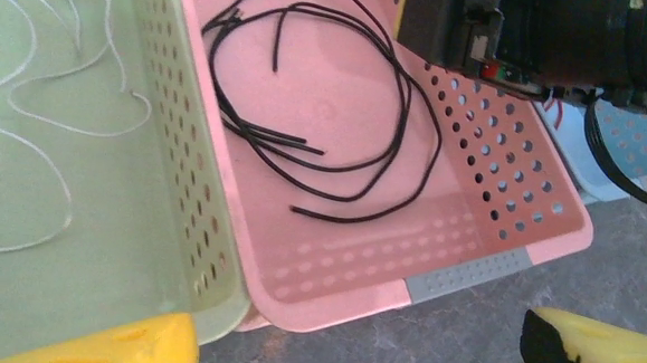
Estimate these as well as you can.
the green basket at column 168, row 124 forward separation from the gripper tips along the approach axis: 15 cm.
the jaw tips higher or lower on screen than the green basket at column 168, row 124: Lower.
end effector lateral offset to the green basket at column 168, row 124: 10 cm to the left.
